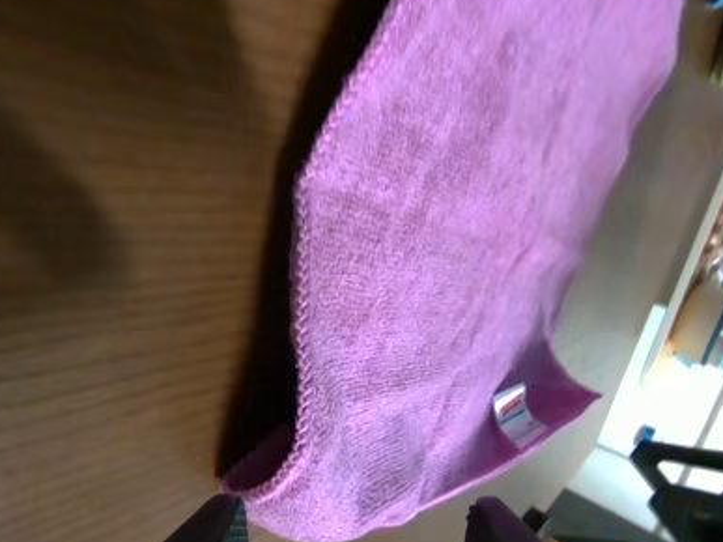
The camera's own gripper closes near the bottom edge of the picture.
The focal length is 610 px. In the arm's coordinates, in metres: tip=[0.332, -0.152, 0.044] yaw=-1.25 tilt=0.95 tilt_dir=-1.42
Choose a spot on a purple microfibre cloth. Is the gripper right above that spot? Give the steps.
Purple microfibre cloth: at (467, 157)
Where the gripper would land: (117, 380)
Error right in the picture: about 0.132 m
Error up in the picture: about 0.012 m
Picture right, in the arm's axes = (cos(yaw), sin(yaw)) = (cos(-1.25), sin(-1.25)) = (0.315, -0.949)
Picture up, in the arm's axes = (-sin(yaw), cos(yaw)) = (0.949, 0.315)
Move = error right * picture right + error up * picture up = 0.132 * (0.315, -0.949) + 0.012 * (0.949, 0.315) = (0.053, -0.121) m
New position = tip + move = (0.332, -0.152) + (0.053, -0.121) = (0.385, -0.273) m
Distance to move = sqrt(0.053^2 + (-0.121)^2) = 0.132 m
Lined up (within 0.02 m)? 0.132 >= 0.02, so no
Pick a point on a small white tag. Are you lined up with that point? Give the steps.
Small white tag: at (522, 427)
Where the gripper would land: (117, 380)
Error right in the picture: about 0.221 m
Error up in the picture: about -0.173 m
Picture right, in the arm's axes = (cos(yaw), sin(yaw)) = (cos(-1.25), sin(-1.25)) = (0.315, -0.949)
Picture up, in the arm's axes = (-sin(yaw), cos(yaw)) = (0.949, 0.315)
Move = error right * picture right + error up * picture up = 0.221 * (0.315, -0.949) + (-0.173) * (0.949, 0.315) = (-0.095, -0.264) m
New position = tip + move = (0.332, -0.152) + (-0.095, -0.264) = (0.237, -0.416) m
Distance to move = sqrt((-0.095)^2 + (-0.264)^2) = 0.281 m
Lined up (within 0.02 m)? 0.281 >= 0.02, so no
